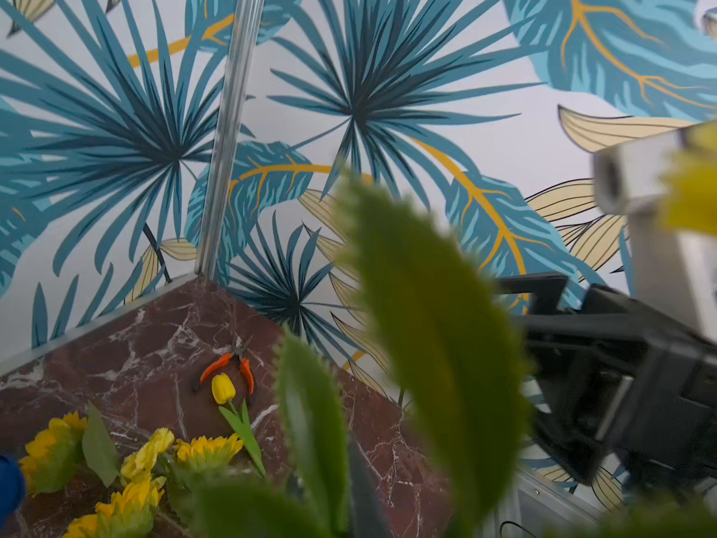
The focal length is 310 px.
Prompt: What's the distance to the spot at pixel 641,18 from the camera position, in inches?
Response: The spot at pixel 641,18 sits about 16.8in away.

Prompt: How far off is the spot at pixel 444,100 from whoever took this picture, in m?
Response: Somewhere near 0.520m.

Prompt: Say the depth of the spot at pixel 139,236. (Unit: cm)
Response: Around 57.8cm.

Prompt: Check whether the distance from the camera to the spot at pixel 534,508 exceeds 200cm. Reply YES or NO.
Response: NO

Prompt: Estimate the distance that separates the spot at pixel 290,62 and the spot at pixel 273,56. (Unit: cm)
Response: I get 3.9cm.

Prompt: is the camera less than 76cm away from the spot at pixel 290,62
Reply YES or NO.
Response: YES

